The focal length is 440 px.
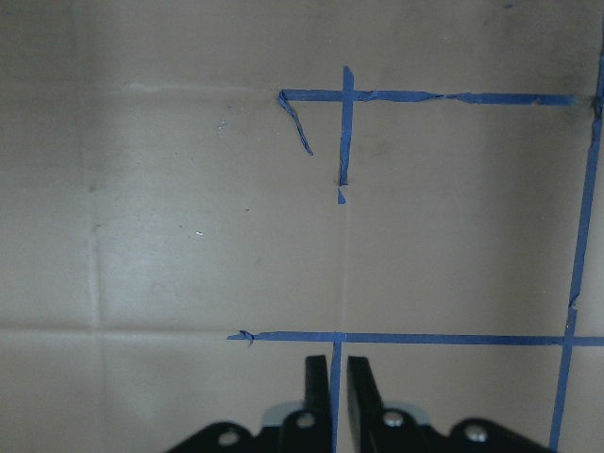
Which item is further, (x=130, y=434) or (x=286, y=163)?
(x=130, y=434)

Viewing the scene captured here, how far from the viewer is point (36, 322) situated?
17.61 inches

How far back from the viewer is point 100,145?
1.367ft

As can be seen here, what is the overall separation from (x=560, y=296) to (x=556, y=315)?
0.020 m

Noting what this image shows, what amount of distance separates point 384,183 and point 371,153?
0.105 feet

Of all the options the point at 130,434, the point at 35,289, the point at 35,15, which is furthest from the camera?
the point at 130,434

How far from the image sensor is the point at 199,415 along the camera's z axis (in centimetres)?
46.7

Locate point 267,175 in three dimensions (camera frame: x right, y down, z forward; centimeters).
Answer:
(-3.5, -5.0, 42.3)

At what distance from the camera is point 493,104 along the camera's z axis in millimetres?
412

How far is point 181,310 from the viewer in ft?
1.463

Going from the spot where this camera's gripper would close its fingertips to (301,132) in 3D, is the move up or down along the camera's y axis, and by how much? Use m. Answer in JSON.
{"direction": "up", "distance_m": 0.146}

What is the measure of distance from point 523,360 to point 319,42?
380mm

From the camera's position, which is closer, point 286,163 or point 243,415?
point 286,163

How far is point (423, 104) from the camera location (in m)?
0.412

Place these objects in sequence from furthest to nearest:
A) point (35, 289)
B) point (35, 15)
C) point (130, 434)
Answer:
point (130, 434) → point (35, 289) → point (35, 15)

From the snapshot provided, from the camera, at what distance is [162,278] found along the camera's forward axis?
1.444 ft

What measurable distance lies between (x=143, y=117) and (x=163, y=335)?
8.58 inches

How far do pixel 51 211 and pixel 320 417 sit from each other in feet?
1.328

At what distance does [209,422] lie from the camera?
1.537 ft

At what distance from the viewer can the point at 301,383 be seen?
18.14 inches

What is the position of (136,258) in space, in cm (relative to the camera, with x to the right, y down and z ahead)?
(-16.6, 3.1, 43.6)

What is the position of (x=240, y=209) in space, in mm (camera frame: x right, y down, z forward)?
(-62, -16, 428)

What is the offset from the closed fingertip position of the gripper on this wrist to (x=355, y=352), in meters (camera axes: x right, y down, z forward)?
(0.041, 0.073, 0.294)

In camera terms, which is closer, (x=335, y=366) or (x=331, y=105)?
(x=331, y=105)

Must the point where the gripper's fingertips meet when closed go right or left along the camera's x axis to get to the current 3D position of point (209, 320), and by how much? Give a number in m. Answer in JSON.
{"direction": "left", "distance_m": 0.109}

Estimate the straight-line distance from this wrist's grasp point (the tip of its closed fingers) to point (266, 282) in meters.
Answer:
0.286

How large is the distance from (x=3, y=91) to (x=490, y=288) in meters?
0.507
